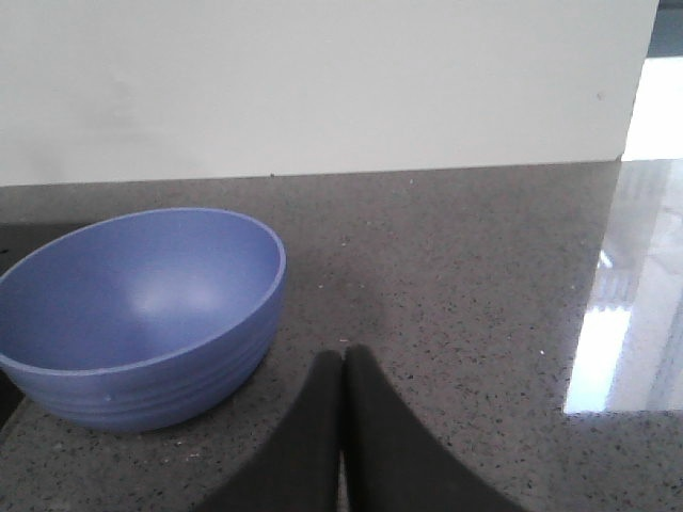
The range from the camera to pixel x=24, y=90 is 523 millimetres.
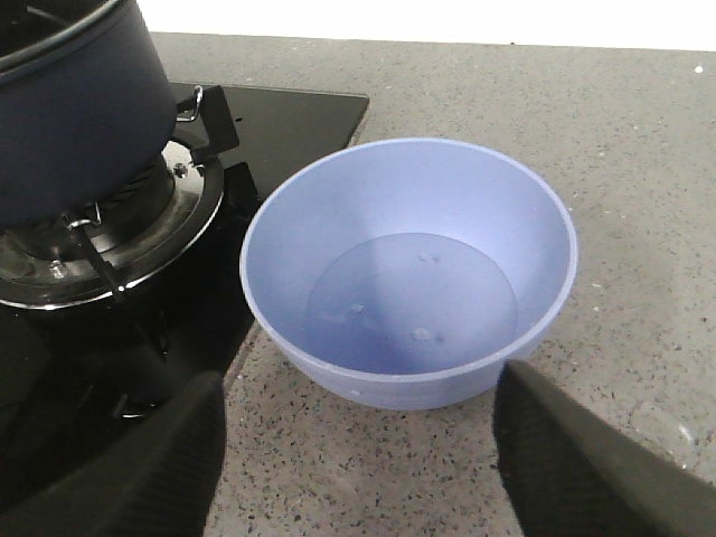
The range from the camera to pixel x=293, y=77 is 505 millimetres.
